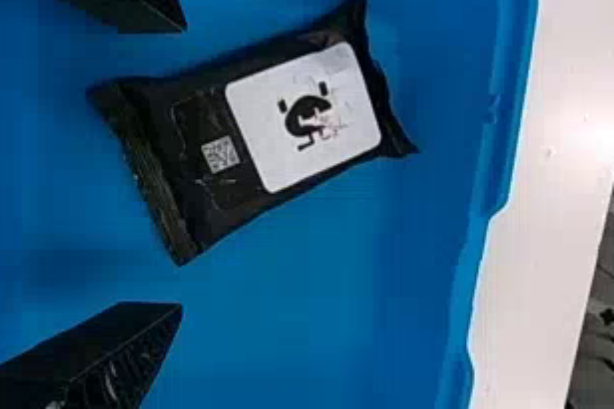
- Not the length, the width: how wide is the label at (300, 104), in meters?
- 0.065 m
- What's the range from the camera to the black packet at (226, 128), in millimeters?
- 200 mm
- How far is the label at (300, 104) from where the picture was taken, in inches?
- 8.2 in
